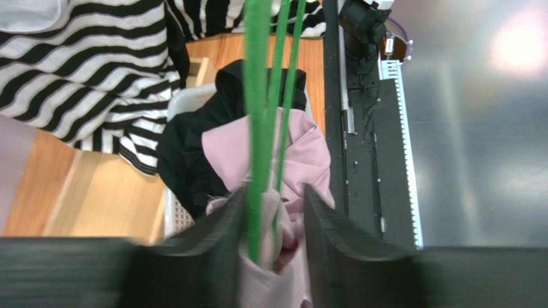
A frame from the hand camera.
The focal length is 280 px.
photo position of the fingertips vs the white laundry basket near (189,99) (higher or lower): Lower.
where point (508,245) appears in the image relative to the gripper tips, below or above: Below.
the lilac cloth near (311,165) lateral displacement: Right: 0.047m.
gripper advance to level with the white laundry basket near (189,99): 0.346m.
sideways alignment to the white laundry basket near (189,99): Left: 0.174m.
